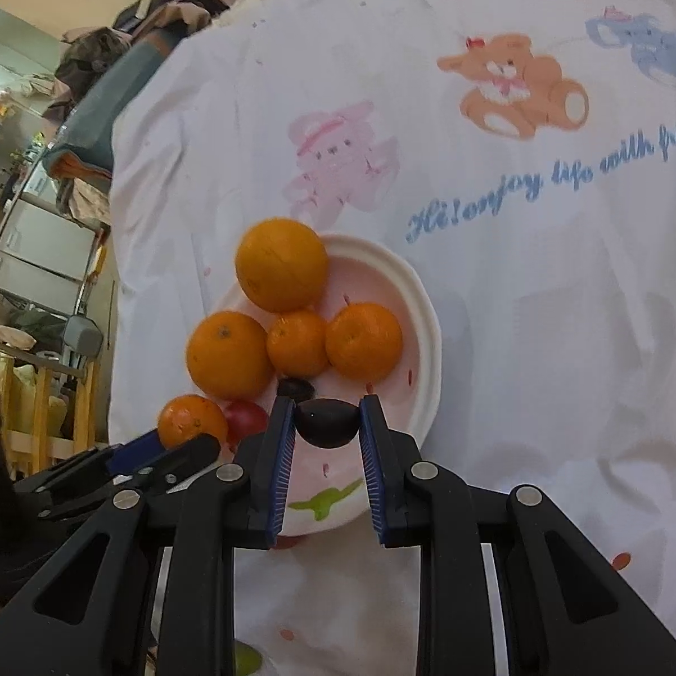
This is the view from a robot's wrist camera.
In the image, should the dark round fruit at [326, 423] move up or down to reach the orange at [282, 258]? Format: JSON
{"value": "up"}
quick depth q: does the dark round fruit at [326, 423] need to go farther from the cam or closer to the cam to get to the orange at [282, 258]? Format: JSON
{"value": "farther"}
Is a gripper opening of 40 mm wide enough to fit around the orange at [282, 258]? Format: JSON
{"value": false}
